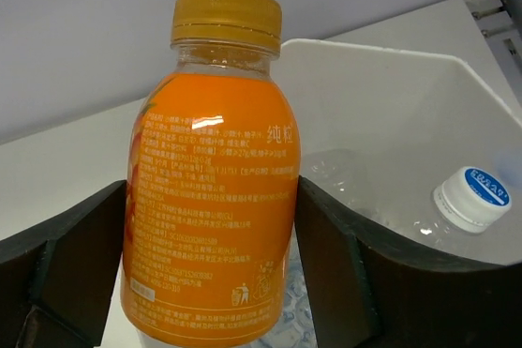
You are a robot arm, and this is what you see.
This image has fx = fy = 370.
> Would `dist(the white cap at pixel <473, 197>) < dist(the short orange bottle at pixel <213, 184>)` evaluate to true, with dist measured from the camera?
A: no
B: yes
A
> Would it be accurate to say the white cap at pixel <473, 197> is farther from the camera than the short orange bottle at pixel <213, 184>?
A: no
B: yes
B
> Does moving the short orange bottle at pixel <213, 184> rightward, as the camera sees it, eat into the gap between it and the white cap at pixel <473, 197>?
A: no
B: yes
B
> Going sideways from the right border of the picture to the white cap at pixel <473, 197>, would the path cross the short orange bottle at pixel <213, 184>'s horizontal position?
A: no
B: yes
A
